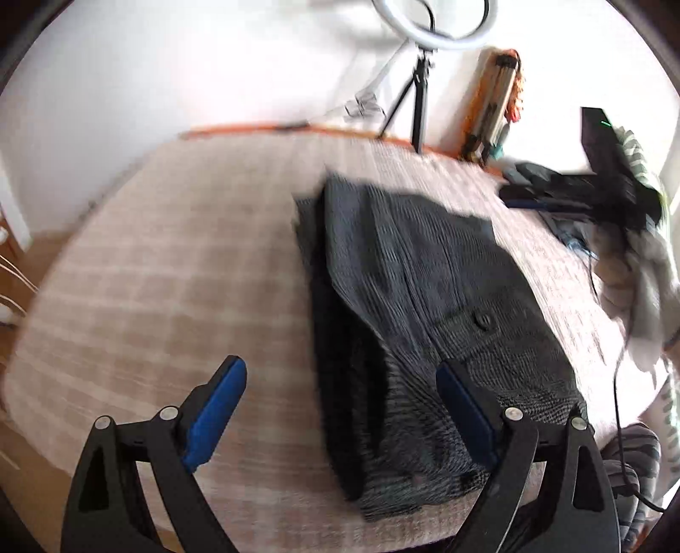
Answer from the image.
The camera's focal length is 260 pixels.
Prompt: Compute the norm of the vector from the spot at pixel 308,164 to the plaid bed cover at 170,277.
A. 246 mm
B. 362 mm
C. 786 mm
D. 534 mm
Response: A

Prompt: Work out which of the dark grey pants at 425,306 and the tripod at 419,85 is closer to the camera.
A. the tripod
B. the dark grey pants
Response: B

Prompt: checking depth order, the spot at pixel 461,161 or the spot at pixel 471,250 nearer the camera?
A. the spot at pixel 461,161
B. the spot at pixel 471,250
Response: B

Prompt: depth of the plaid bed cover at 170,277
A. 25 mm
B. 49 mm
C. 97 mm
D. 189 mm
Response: D

